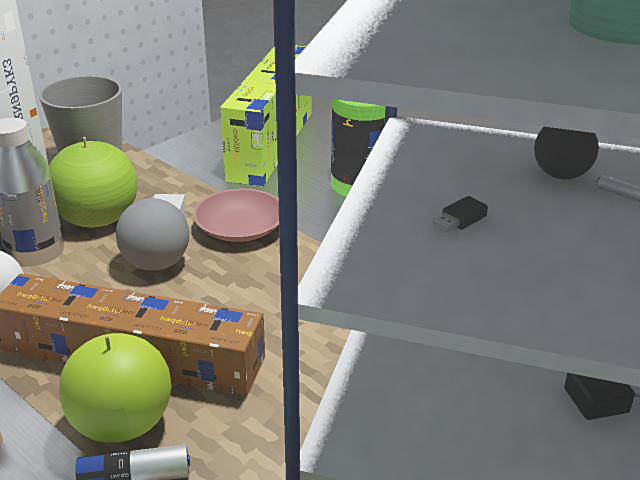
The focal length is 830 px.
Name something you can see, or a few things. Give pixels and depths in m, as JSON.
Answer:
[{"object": "bottle", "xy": [26, 199], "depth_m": 0.705}, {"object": "bowl", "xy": [238, 214], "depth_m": 0.808}]

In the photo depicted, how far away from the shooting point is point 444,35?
426 millimetres

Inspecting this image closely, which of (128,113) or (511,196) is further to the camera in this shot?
(128,113)

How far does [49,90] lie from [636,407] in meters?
0.620

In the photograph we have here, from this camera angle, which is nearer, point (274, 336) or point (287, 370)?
point (287, 370)

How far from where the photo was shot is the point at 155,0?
1247 mm

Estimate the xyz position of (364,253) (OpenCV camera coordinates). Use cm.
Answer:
(2.7, 0.8, 50.1)

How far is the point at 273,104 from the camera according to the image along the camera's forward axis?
2.801 ft

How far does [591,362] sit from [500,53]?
163 mm

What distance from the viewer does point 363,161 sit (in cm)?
81.9

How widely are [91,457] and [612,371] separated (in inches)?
12.72

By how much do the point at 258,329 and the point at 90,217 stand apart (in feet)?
0.787

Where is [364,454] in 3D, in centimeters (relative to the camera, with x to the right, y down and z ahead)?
(2.9, 14.1, 54.6)

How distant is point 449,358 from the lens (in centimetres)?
62.5

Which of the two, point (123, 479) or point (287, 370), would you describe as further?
point (123, 479)

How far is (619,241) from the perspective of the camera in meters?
0.513

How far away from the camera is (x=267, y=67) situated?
2.987ft

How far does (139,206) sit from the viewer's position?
707 mm
